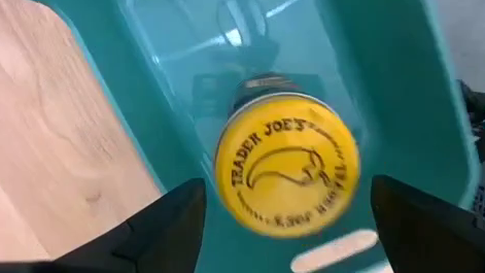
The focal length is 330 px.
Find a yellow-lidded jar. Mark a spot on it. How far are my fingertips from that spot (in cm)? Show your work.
Where the fingertips would meet: pixel (287, 191), depth ≈ 10.9 cm
Yellow-lidded jar: pixel (285, 174), depth ≈ 10.7 cm
Ahead = object depth - fingertip depth = 10.7 - 10.9 = -0.2 cm
Right of the fingertips ≈ -0.1 cm
Down from the fingertips ≈ -0.6 cm
Total distance = sqrt(ahead^2 + right^2 + down^2) = sqrt((-0.2)^2 + (-0.1)^2 + (-0.6)^2) = 0.6 cm
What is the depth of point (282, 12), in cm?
19.9
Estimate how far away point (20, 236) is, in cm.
23.4
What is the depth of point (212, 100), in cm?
21.2
